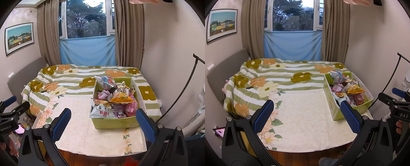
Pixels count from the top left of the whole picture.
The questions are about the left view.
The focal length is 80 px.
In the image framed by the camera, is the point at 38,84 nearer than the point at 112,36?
Yes

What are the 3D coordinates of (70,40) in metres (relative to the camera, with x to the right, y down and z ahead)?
(-0.722, -1.030, 1.392)

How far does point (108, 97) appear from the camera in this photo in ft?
1.364

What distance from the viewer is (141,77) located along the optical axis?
3.625ft

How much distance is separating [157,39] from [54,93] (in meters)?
1.657

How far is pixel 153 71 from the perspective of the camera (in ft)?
3.358

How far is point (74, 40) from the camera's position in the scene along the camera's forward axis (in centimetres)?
140.4

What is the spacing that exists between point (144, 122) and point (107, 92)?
13.15 inches

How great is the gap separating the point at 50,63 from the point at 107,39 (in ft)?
4.608

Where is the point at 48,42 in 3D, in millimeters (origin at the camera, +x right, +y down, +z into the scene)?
(-1142, -961, 1149)

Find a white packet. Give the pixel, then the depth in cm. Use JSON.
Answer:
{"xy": [102, 112], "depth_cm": 30.7}

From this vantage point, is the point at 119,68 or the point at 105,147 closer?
the point at 105,147

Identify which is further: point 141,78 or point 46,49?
point 46,49

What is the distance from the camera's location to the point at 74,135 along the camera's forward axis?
34.2 cm

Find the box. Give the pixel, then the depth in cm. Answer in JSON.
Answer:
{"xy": [115, 122], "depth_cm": 31.5}

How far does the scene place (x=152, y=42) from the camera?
0.901 metres

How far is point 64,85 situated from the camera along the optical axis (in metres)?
1.032

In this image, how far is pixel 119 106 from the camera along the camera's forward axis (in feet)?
1.296

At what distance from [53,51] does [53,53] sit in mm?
60
